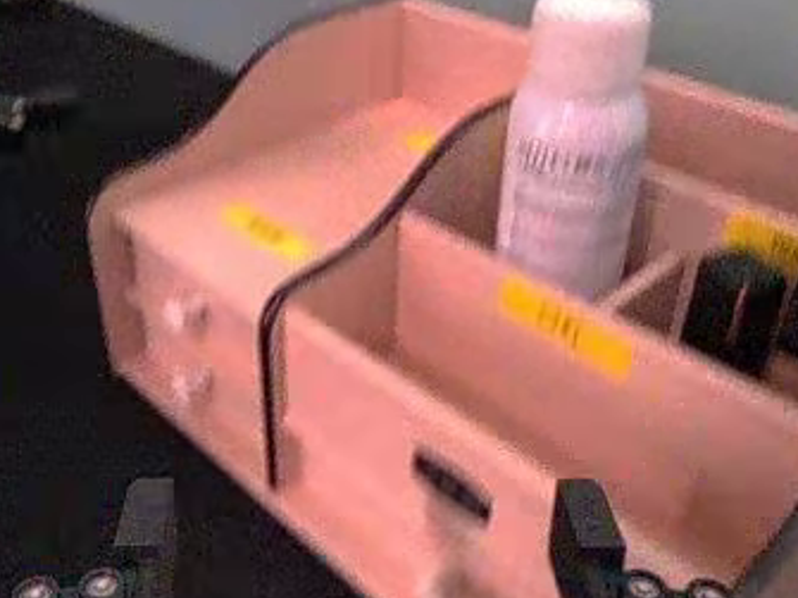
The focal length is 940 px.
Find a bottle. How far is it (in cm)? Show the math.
Pixel: (577, 129)
Endpoints: (508, 129), (645, 146)
Size in the image = √((645 − 508)² + (146 − 129)²) = 138 px
Real size ≈ 4.2 cm
Depth = focal length × real size ÷ size in the image = 940 × 4.2 ÷ 138 = 28.6 cm
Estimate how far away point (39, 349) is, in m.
0.45
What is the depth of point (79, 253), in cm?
51.8
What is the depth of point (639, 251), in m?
0.34
